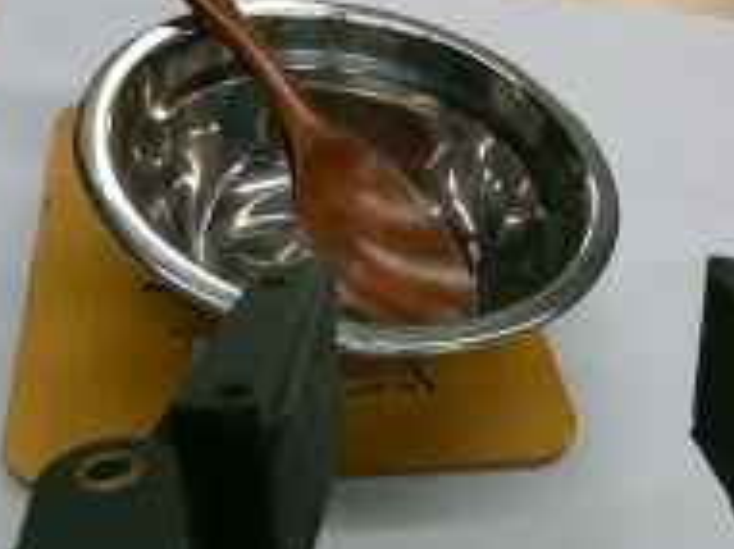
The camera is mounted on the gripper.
<question>What is the distance between the camera and the point at (466, 143)?
A: 16.7 centimetres
B: 25.9 centimetres</question>
<answer>B: 25.9 centimetres</answer>
<question>Report the depth value at the steel bowl located at (217, 163).
A: 24.8 centimetres
B: 15.1 centimetres</question>
<answer>A: 24.8 centimetres</answer>
<question>What's the camera depth reading for the point at (559, 44)?
A: 37.1 centimetres
B: 20.3 centimetres
C: 67.6 centimetres</question>
<answer>A: 37.1 centimetres</answer>
<question>quick q: the point at (409, 535) under 40 centimetres from the cam?
A: No
B: Yes</question>
<answer>B: Yes</answer>
<question>What's the camera depth reading for the brown wooden spoon located at (351, 193)?
A: 5.0 centimetres
B: 10.8 centimetres
C: 23.1 centimetres
D: 2.4 centimetres</question>
<answer>C: 23.1 centimetres</answer>
<question>The point at (597, 481) vs the point at (466, 90): is the first one nearer the camera?
A: Yes
B: No</question>
<answer>A: Yes</answer>
